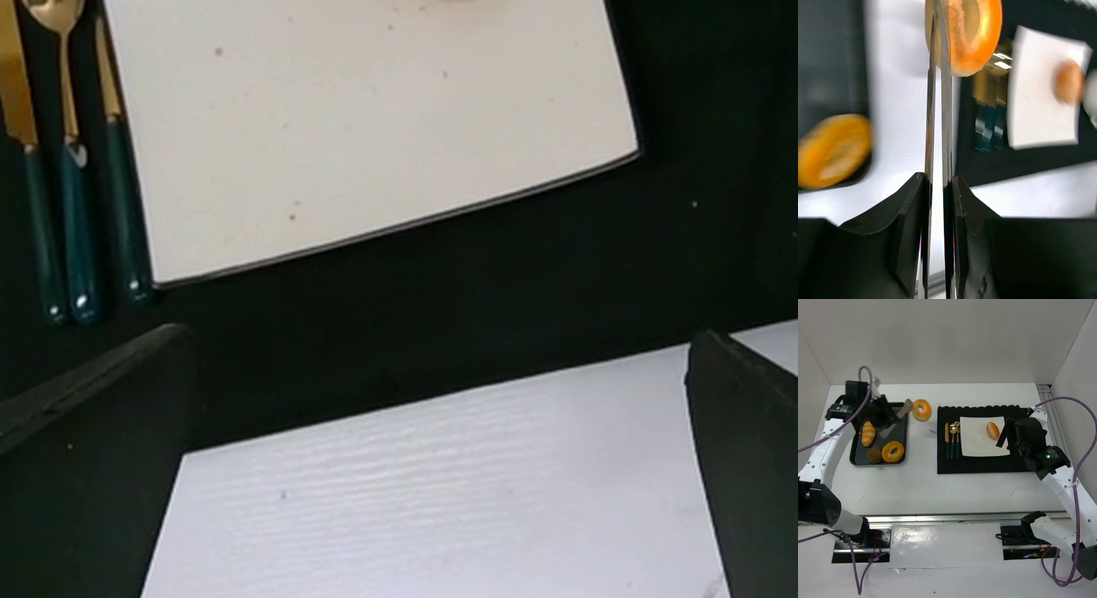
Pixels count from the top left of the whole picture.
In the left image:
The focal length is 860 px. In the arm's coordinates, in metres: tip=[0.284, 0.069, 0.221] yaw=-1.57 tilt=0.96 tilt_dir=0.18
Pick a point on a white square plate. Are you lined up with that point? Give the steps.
White square plate: pixel (342, 91)
Spot straight below the gripper: (581, 319)
Gap right in the image ≈ -0.098 m
Gap up in the image ≈ 0.095 m
Image right, in the arm's axes = (cos(yaw), sin(yaw)) = (cos(-1.57), sin(-1.57)) = (0.001, -1.000)
Image up, in the arm's axes = (-sin(yaw), cos(yaw)) = (1.000, 0.001)
Move = gap right × image right + gap up × image up = -0.098 × (0.001, -1.000) + 0.095 × (1.000, 0.001) = (0.095, 0.098) m
Goal = tip + move = (0.284, 0.069) + (0.095, 0.098) = (0.379, 0.167) m
Length of the move = √(0.095² + 0.098²) = 0.136 m
Lined up (within 0.02 m)? 0.136 ≥ 0.02, so no
